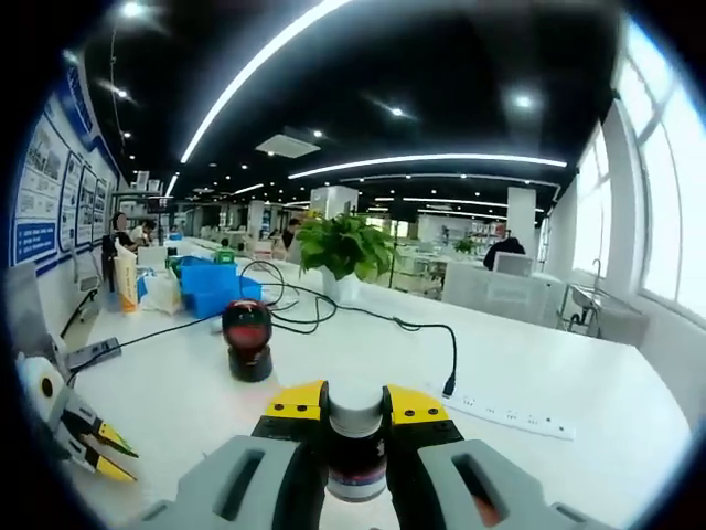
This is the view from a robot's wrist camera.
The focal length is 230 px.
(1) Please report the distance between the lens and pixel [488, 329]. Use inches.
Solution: 26.0
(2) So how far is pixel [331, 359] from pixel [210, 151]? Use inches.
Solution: 219.4
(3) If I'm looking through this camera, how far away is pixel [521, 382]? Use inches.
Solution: 14.3
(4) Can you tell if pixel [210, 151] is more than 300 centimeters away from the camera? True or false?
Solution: true
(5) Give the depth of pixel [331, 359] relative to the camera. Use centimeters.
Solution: 45.6
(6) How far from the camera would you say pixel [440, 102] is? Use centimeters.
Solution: 226.7
